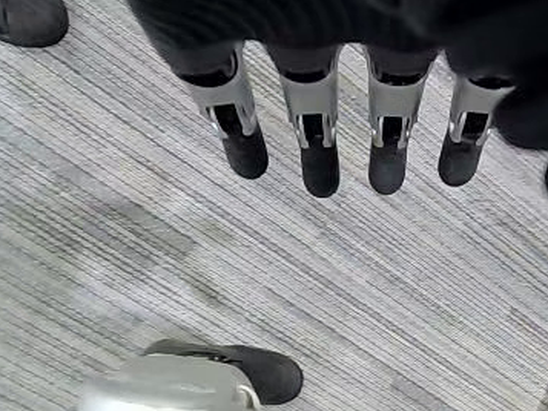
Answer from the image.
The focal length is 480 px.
nearer the camera? pixel (544, 95) or pixel (226, 195)
A: pixel (226, 195)
B: pixel (544, 95)
B

Along the viewing direction, how far away is pixel (37, 362)?
A: 84.6cm
B: 30.9cm
C: 140.0cm
D: 51.2cm
D

Based on this photo, what's the distance between pixel (290, 157) and pixel (99, 243)?
A: 7.5cm
B: 39.1cm
C: 13.0cm
D: 22.6cm
D

What's the 3D distance pixel (438, 316) to pixel (37, 362)?
A: 43.8cm
B: 64.8cm
A

Pixel (226, 195) to pixel (435, 388), how far?
A: 4.2cm
B: 8.4cm
C: 34.1cm
D: 17.0cm
C

How far is pixel (435, 388) from where the picture was taken?
A: 11.4cm
B: 5.2cm
C: 54.9cm
D: 25.0cm
C

what depth is pixel (290, 157) at
A: 28.9cm
B: 57.7cm
C: 14.5cm
B

